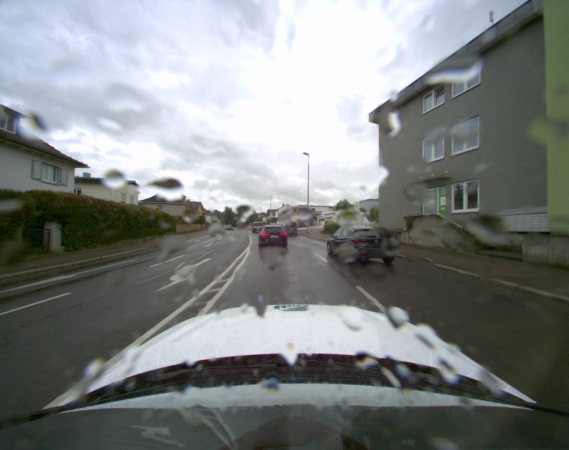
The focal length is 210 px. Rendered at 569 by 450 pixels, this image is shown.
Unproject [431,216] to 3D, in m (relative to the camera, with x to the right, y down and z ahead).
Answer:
(7.74, -0.39, 11.56)

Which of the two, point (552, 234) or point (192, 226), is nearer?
point (552, 234)

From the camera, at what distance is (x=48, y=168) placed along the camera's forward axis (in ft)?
51.9

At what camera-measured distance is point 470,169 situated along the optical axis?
1117 cm

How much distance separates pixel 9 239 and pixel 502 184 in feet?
68.7

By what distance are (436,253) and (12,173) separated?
81.4 feet

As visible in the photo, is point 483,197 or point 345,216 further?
point 345,216

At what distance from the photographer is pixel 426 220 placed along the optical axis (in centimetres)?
1188

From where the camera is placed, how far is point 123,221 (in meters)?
14.2

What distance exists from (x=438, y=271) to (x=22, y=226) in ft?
51.6

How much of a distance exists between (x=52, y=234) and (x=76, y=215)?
49.3 inches

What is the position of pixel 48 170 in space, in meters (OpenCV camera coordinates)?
(-17.85, -3.90, 15.84)

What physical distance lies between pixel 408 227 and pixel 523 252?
6.21 metres

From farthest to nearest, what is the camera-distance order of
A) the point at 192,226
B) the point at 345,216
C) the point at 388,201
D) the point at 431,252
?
the point at 345,216 → the point at 192,226 → the point at 388,201 → the point at 431,252

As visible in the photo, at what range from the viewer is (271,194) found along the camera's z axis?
63041 millimetres

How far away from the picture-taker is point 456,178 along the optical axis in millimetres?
11823

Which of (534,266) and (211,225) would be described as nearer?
(534,266)

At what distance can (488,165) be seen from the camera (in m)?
10.5

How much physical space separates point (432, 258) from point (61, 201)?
16.5 metres

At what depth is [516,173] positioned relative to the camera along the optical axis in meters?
9.49

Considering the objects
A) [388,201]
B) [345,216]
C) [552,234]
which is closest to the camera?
[552,234]

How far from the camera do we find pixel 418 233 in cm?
1261

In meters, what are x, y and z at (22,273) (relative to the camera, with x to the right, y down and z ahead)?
(-8.53, 1.56, 6.83)
